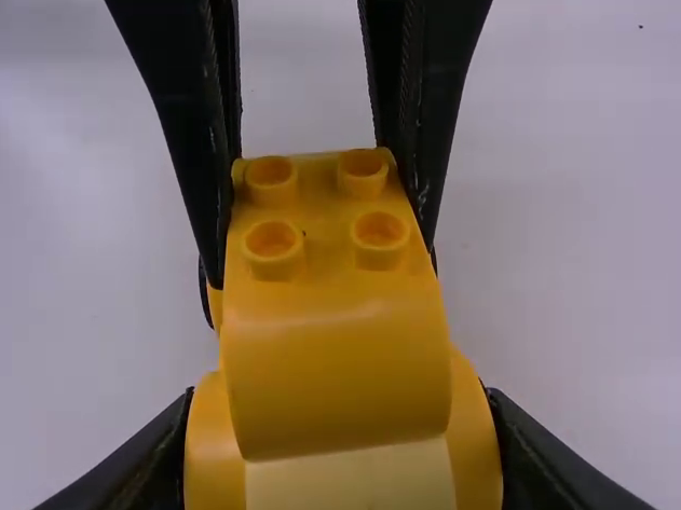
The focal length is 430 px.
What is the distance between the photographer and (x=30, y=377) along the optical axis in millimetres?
116

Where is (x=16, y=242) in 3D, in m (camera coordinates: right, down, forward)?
(-0.116, -0.005, 0.151)

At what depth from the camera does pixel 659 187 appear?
0.168m

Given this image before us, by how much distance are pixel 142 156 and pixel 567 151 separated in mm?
186

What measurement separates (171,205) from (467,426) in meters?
0.135

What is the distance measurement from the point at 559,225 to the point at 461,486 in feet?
0.374

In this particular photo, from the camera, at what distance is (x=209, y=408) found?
0.246 feet

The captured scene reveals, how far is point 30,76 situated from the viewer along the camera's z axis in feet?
0.780

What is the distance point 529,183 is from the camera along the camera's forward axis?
0.559 feet

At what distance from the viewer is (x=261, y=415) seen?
0.062m

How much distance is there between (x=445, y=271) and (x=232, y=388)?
0.095 meters

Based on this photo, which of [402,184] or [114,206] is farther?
[114,206]

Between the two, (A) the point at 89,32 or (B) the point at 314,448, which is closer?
(B) the point at 314,448

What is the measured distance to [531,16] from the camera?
0.294m

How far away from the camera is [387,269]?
2.61 inches

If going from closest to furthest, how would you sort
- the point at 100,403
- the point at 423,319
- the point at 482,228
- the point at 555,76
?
the point at 423,319, the point at 100,403, the point at 482,228, the point at 555,76

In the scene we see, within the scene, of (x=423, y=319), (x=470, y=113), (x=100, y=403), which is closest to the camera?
(x=423, y=319)

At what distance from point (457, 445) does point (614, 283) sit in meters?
0.097

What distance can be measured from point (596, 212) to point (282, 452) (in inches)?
5.85

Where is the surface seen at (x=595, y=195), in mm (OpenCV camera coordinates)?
(100, -23, 165)

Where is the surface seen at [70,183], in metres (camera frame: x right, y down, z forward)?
(-0.111, -0.029, 0.173)

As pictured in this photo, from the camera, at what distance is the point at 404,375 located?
6.3 cm

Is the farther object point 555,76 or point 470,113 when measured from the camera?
point 555,76
